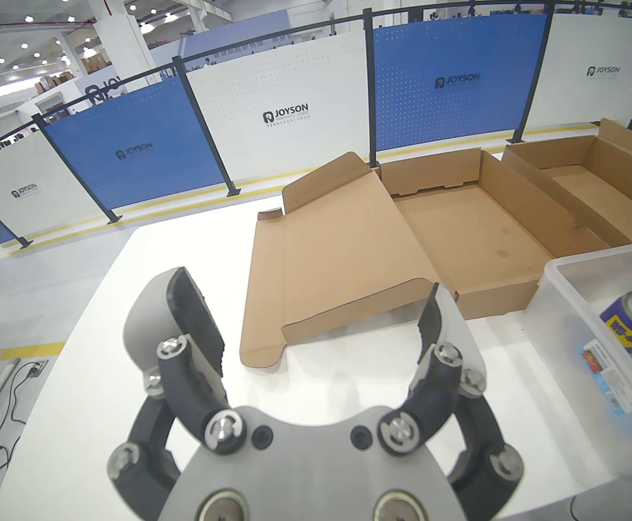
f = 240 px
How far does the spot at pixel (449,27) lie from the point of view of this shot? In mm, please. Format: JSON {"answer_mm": 1631}
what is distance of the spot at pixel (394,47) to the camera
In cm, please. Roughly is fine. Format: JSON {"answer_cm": 174}
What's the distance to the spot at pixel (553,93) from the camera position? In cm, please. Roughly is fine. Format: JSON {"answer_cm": 189}
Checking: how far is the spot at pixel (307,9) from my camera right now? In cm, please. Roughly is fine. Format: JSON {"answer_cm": 209}
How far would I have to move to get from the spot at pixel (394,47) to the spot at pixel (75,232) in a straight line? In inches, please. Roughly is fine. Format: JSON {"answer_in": 150}
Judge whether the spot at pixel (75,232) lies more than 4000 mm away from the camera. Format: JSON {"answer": false}
